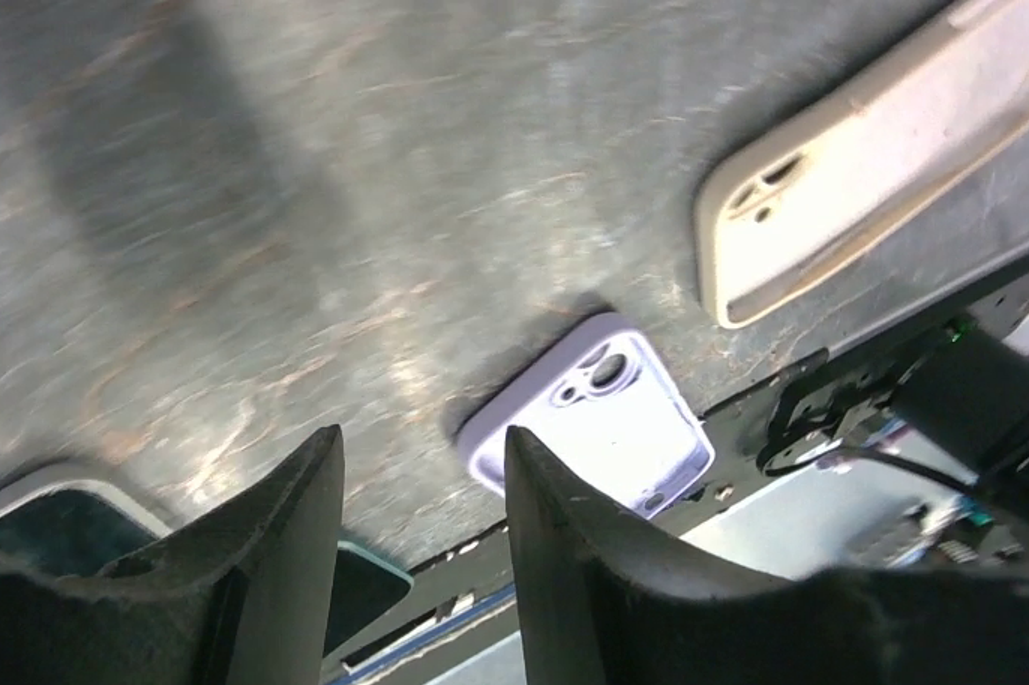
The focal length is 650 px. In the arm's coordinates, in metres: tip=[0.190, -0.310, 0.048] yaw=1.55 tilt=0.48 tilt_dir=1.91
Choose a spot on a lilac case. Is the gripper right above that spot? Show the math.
Lilac case: at (614, 420)
Where the gripper would land: (357, 340)
Error right in the image ≈ 0.105 m
Error up in the image ≈ -0.080 m
Image right, in the arm's axes = (cos(yaw), sin(yaw)) = (cos(1.55), sin(1.55)) = (0.021, 1.000)
Image up, in the arm's axes = (-sin(yaw), cos(yaw)) = (-1.000, 0.021)
Move = error right · image right + error up · image up = 0.105 · (0.021, 1.000) + (-0.080) · (-1.000, 0.021) = (0.082, 0.103) m
Target = tip + move = (0.190, -0.310) + (0.082, 0.103) = (0.272, -0.207) m
Distance to move = √(0.082² + 0.103²) = 0.132 m
Lined up (within 0.02 m)? 0.132 ≥ 0.02, so no
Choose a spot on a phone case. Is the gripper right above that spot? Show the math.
Phone case: at (834, 179)
Where the gripper would land: (357, 340)
Error right in the image ≈ 0.174 m
Error up in the image ≈ 0.013 m
Image right, in the arm's axes = (cos(yaw), sin(yaw)) = (cos(1.55), sin(1.55)) = (0.021, 1.000)
Image up, in the arm's axes = (-sin(yaw), cos(yaw)) = (-1.000, 0.021)
Move = error right · image right + error up · image up = 0.174 · (0.021, 1.000) + 0.013 · (-1.000, 0.021) = (-0.009, 0.174) m
Target = tip + move = (0.190, -0.310) + (-0.009, 0.174) = (0.181, -0.136) m
Distance to move = √((-0.009)² + 0.174²) = 0.174 m
Lined up (within 0.02 m)? 0.174 ≥ 0.02, so no
